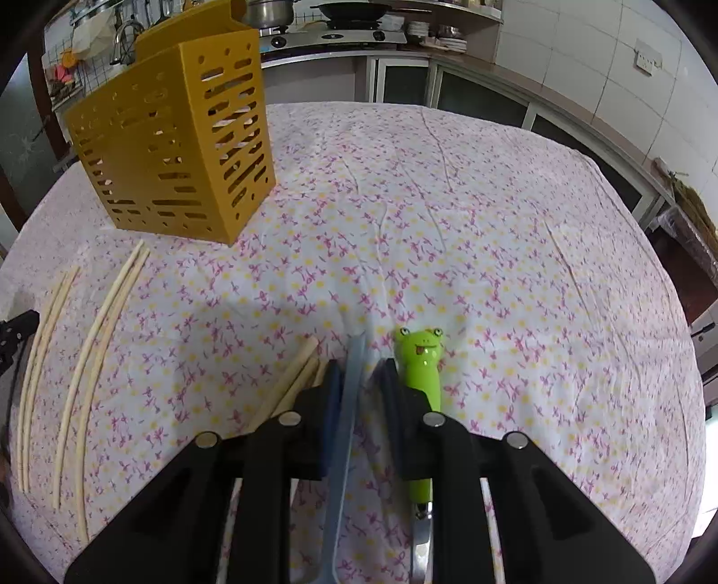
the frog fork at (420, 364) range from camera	118 millimetres
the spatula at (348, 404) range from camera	113 millimetres
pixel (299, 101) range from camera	859 millimetres
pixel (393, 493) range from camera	95 millimetres
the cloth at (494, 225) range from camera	184 millimetres
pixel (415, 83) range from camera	961 millimetres
